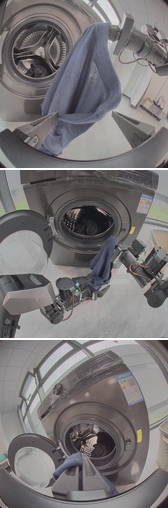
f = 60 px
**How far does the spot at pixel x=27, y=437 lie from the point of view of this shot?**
10 inches

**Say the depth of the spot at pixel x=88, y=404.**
8 inches

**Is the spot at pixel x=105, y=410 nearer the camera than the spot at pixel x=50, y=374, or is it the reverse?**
the spot at pixel x=105, y=410

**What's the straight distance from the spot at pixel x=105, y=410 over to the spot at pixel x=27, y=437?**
17 inches

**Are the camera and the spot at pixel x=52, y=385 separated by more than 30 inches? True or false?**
true

